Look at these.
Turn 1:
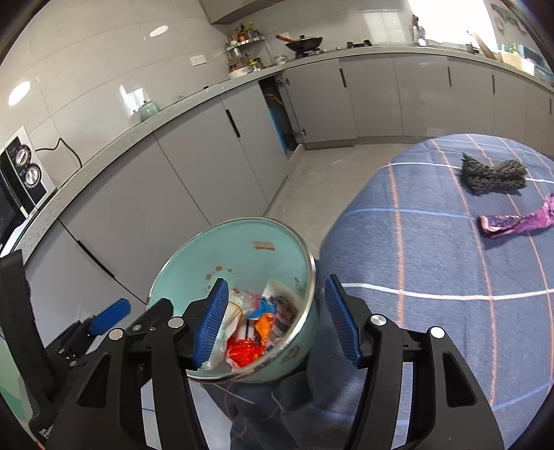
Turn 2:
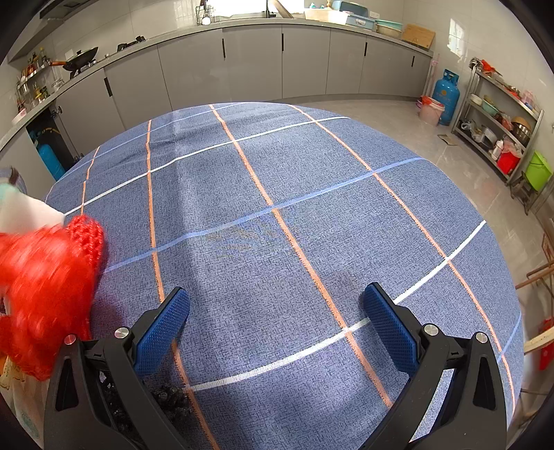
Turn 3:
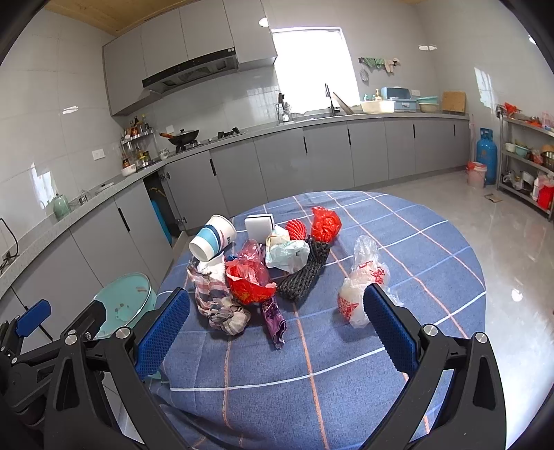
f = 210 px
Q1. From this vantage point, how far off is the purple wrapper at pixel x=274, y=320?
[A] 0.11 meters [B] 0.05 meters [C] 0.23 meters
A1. C

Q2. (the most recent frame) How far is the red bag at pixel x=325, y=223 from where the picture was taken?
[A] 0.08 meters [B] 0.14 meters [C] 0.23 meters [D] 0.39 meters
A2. D

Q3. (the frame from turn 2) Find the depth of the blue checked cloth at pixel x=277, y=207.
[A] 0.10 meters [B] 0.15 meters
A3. B

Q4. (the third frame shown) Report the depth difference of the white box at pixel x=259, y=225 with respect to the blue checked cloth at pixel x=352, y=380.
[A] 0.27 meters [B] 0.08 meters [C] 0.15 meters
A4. A

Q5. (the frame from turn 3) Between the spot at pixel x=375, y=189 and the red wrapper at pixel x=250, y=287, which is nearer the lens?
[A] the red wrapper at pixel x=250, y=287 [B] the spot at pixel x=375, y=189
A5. A

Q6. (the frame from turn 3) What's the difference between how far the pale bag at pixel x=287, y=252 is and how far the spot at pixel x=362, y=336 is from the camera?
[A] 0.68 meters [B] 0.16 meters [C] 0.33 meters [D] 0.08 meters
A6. D

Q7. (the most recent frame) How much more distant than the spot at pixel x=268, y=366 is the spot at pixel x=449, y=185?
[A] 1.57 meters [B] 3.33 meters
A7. A

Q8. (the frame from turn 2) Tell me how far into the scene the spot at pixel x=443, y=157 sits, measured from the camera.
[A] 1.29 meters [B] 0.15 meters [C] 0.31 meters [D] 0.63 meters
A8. A

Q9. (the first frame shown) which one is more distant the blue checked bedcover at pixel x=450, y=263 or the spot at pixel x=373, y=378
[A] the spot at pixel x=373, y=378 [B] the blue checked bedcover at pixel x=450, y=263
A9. B

